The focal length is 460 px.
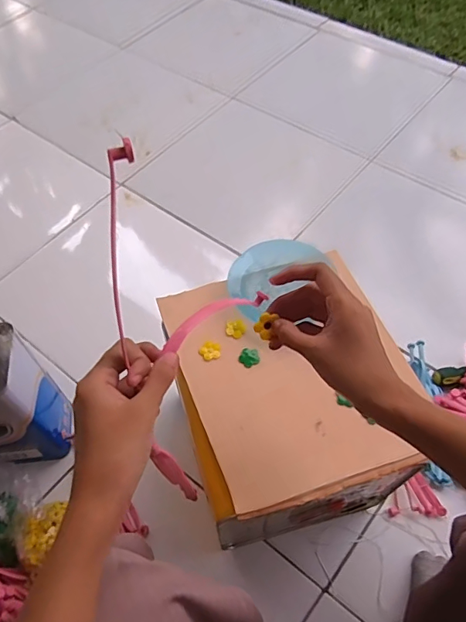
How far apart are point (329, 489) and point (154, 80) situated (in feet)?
3.568

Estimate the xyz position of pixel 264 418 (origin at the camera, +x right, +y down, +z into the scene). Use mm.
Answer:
(33, 118, 493)

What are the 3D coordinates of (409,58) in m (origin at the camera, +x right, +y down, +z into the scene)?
(0.445, -0.635, 1.299)

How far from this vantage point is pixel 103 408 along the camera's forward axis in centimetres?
27.8

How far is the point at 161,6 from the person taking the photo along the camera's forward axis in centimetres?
148.3

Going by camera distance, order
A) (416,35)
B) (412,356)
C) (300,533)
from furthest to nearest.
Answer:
(416,35)
(412,356)
(300,533)

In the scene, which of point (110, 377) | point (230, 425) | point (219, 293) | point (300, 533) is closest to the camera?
point (110, 377)

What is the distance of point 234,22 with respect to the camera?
140.9cm

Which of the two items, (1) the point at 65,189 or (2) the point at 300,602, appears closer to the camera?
(2) the point at 300,602

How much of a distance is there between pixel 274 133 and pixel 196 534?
929mm

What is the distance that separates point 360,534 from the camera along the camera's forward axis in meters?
0.640

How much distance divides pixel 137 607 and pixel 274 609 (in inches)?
15.72

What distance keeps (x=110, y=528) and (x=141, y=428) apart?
0.060 meters

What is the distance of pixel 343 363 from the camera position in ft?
1.114

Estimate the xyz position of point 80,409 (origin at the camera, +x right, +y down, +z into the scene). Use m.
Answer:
(-0.095, 0.062, 0.280)

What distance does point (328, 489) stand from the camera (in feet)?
1.471

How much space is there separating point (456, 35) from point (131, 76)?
4.038ft

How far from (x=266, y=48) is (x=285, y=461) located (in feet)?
4.314

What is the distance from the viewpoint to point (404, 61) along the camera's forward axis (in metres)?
1.303

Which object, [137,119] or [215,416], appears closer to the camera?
[215,416]

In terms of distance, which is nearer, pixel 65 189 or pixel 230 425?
pixel 230 425

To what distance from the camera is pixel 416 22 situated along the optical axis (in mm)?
1775

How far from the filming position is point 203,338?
545mm
